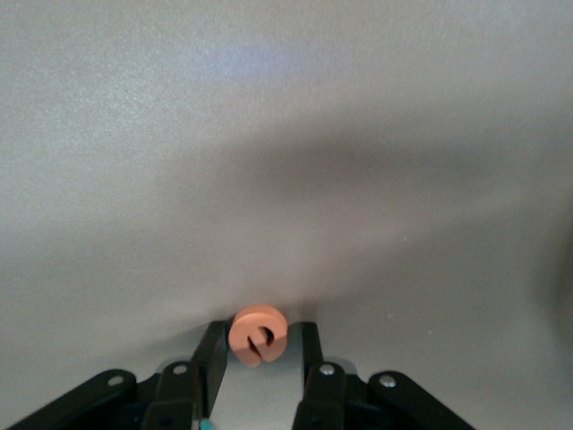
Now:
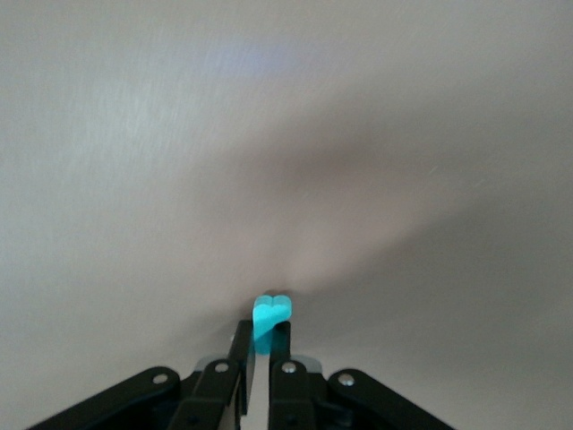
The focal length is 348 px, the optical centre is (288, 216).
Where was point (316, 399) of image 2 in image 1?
on the gripper
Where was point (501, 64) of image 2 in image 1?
[465, 235]
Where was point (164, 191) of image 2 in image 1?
[127, 298]
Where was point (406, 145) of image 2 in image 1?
[367, 292]
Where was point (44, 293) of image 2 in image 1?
out of view
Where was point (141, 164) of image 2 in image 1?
[107, 270]
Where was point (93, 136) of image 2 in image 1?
[62, 238]
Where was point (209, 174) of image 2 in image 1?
[173, 289]
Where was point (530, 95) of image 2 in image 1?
[487, 265]
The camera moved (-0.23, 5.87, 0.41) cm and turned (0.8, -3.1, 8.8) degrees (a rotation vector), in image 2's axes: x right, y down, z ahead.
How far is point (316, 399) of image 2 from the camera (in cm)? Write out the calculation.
Same point in image 1: it moves with the camera, so can't triangulate
Estimated depth: about 10.8 cm
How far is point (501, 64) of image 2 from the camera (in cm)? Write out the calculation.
Same point in image 1: (465, 235)
Lens distortion: small
With the camera's turn undone = (465, 235) rotated by (-0.8, 3.1, -8.8) degrees = (491, 211)
Parallax in y = 211 - 64 = 147 px
Pixels from centre = 211 - 216 = -5 px
Depth = (focal length * move down - pixels from centre * move ahead) / parallax = (348 * 5.87 - (-5) * 0.41) / 147 = (2042.76 - (-2.05)) / 147 = 2044.81 / 147 = 13.9 cm
